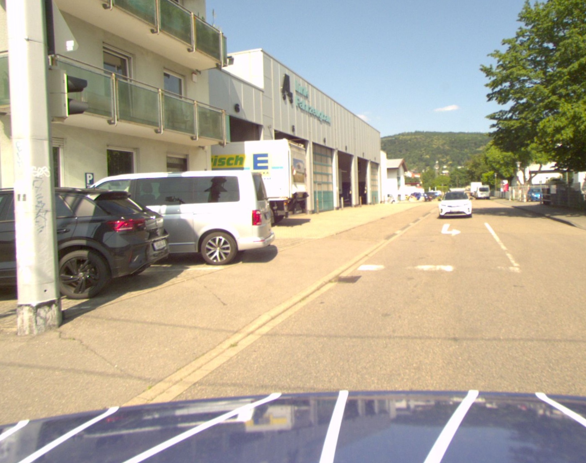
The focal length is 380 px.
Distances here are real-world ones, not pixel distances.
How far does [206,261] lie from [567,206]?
24249 millimetres

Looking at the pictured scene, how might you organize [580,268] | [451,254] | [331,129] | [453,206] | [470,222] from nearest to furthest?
[580,268] → [451,254] → [470,222] → [453,206] → [331,129]

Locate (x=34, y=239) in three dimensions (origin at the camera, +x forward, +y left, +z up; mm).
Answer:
(4397, 2615, -61)

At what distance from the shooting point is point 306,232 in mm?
15553

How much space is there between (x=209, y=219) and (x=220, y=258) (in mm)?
793

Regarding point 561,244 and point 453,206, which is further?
point 453,206

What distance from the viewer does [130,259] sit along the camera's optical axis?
227 inches

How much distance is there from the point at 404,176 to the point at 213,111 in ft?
177

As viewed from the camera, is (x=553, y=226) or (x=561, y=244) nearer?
(x=561, y=244)

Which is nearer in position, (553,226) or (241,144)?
(553,226)

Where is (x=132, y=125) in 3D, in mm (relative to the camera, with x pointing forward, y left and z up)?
(9941, 3868, 2647)

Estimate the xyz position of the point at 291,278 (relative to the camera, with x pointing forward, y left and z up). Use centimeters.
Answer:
(756, -3, -89)

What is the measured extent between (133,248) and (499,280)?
243 inches

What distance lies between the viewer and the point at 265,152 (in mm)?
15902

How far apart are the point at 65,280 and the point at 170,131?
21.9ft

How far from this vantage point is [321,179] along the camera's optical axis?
27108mm

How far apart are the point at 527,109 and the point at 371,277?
17.5 m

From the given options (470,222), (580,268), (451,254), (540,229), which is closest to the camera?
(580,268)

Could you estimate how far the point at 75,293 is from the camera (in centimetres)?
566

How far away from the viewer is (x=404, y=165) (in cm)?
6032

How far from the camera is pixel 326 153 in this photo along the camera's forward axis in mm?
27581

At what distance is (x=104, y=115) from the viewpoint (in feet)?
30.5

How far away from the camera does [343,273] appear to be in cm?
799
